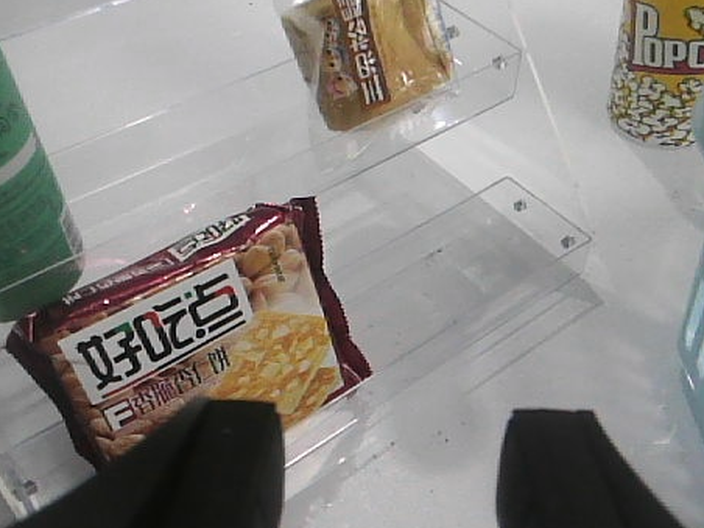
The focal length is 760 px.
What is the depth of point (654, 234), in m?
0.53
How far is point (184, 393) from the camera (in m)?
0.36
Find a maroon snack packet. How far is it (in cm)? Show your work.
Pixel: (231, 313)
Edge pixels: (63, 416), (329, 286)
Span in pixels = sqrt((329 - 63)**2 + (416 - 286)**2) = 296 px
Real span ~ 13.5 cm
Depth = focal length * real span / span in pixels = 760 * 13.5 / 296 = 34.7 cm
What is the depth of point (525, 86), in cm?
65.4
